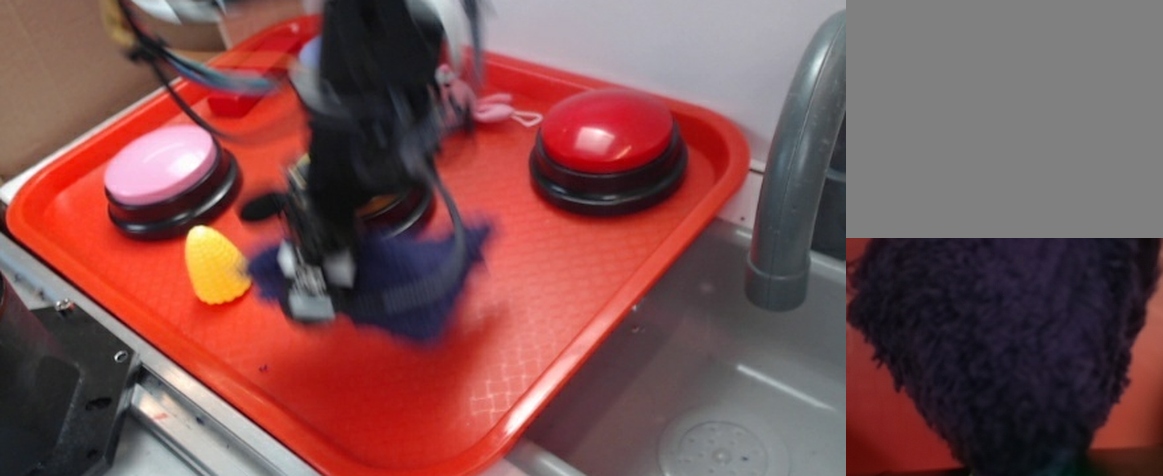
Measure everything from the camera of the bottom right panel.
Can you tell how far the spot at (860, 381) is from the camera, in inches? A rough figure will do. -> I'd say 4in.
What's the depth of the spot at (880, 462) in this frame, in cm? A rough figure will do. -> About 10cm from the camera.
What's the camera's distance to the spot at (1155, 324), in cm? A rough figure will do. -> 9cm, roughly.
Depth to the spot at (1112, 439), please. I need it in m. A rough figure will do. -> I'd estimate 0.10m.
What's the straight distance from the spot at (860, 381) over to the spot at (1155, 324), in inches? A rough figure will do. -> They're about 4in apart.
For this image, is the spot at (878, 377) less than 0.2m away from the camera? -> Yep
